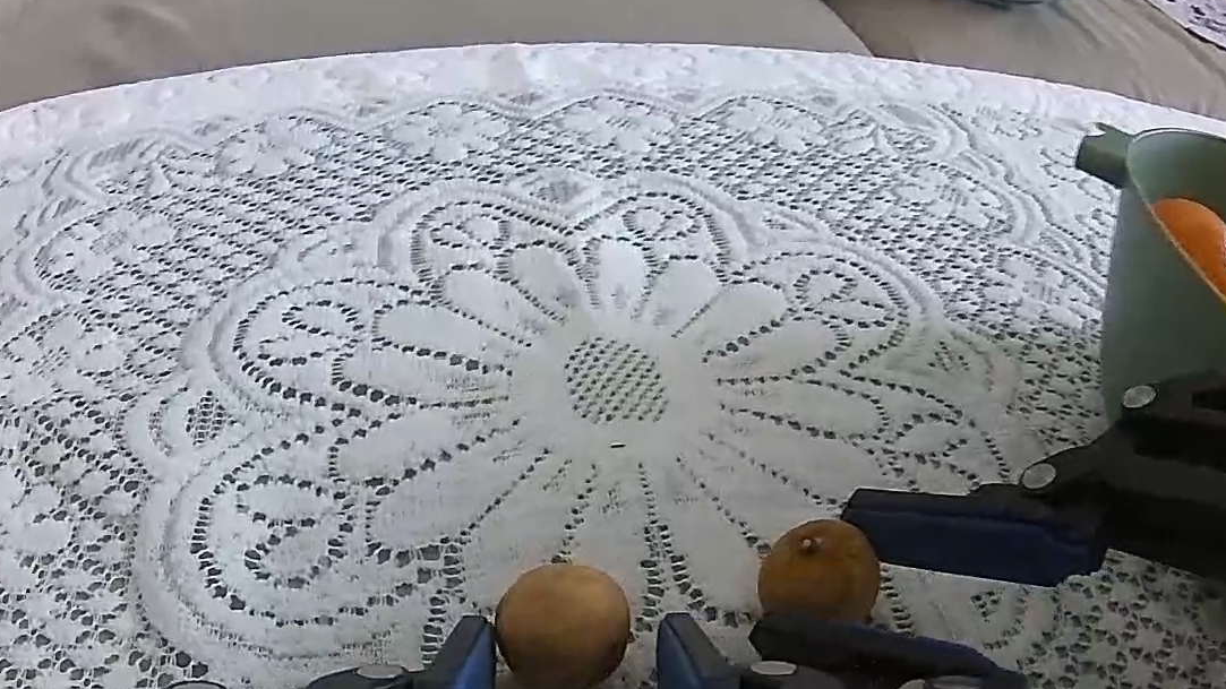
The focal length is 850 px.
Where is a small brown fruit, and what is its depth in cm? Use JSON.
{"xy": [820, 569], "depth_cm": 16.6}
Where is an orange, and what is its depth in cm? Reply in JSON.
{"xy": [1203, 238], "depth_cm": 18.4}
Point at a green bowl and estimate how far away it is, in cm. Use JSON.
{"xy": [1166, 325], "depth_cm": 16.5}
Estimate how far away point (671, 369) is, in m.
0.24
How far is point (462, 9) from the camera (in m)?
0.47
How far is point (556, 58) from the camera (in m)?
0.41
